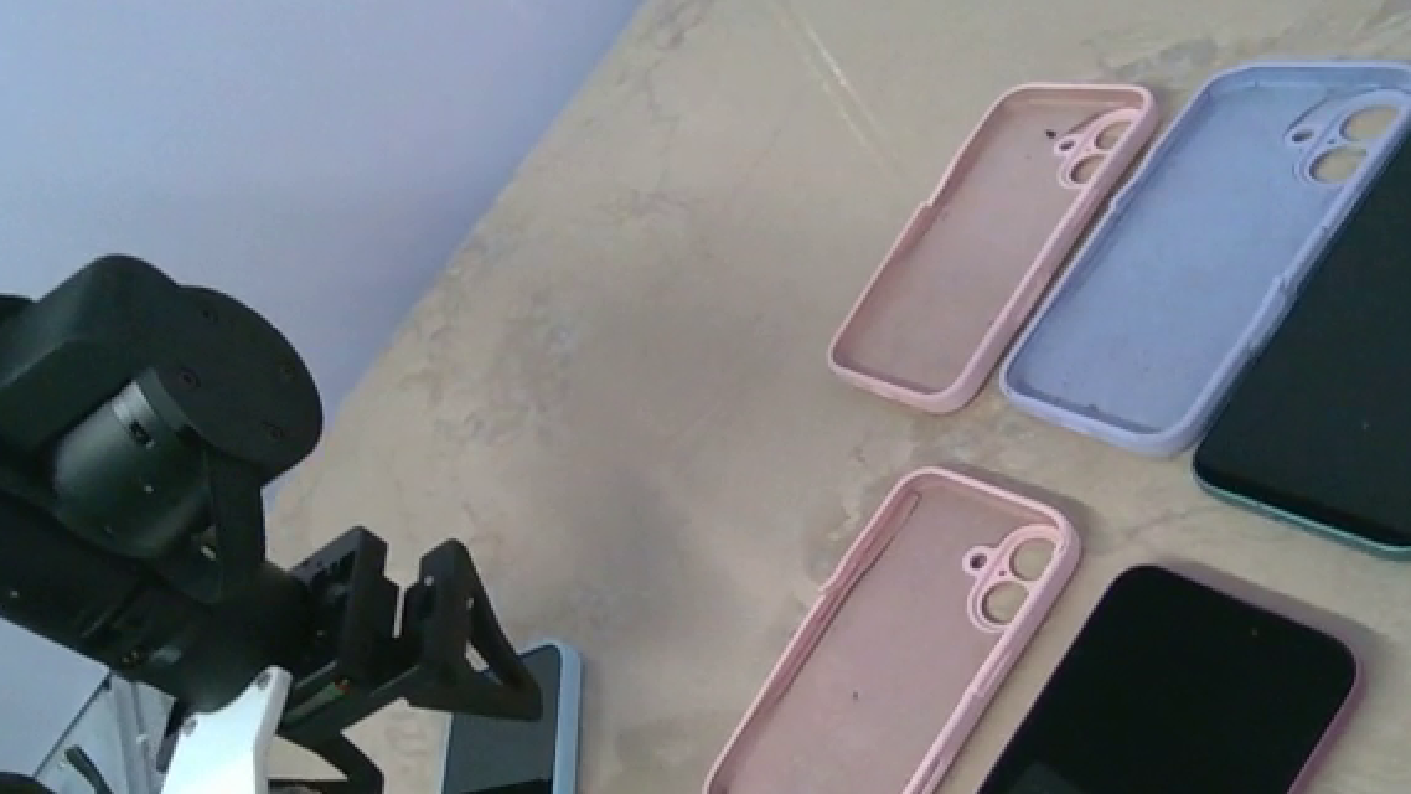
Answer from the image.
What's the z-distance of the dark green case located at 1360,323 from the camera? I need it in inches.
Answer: I'd say 11.1 in.
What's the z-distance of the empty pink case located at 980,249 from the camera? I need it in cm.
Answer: 40.1 cm or so.
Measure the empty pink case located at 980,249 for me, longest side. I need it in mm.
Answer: It's about 160 mm long.
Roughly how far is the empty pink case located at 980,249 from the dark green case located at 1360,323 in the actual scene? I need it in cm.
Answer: ~15.3 cm
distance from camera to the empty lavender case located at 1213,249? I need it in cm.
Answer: Maybe 33.0 cm.
